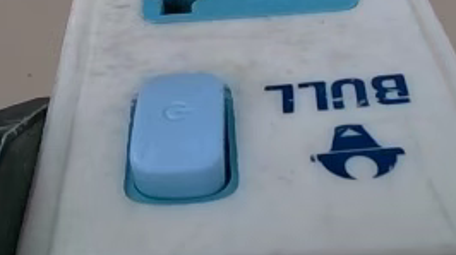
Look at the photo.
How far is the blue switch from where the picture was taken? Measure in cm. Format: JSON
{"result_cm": 7.3}
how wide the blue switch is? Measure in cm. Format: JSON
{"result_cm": 1.1}
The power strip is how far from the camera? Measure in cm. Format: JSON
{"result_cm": 7.1}
